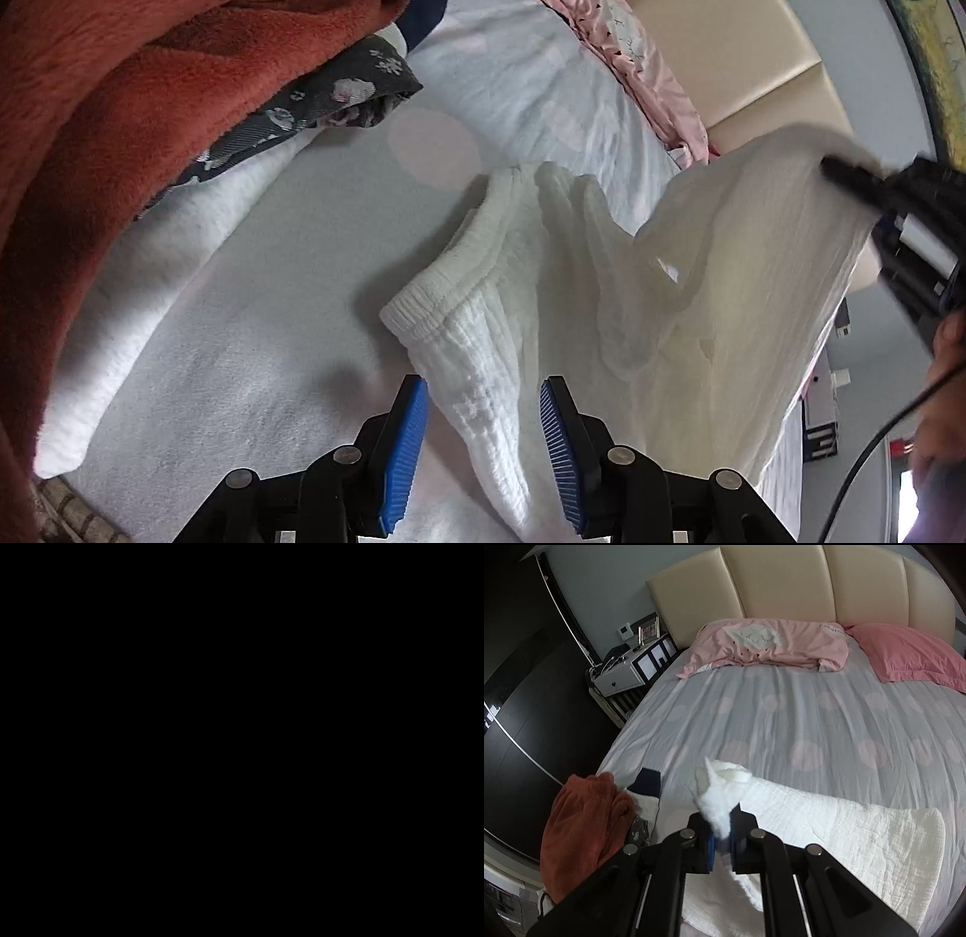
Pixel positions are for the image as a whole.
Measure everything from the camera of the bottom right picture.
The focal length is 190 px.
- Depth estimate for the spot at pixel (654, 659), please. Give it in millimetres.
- 906 millimetres
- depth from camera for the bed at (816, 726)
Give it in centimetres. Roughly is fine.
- 37 centimetres
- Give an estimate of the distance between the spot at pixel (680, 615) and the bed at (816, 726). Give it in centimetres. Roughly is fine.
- 91 centimetres
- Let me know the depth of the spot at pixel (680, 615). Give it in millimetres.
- 806 millimetres
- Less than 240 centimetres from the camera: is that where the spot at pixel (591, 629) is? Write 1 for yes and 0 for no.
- 1
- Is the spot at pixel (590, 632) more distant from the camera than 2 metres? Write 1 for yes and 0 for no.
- 0
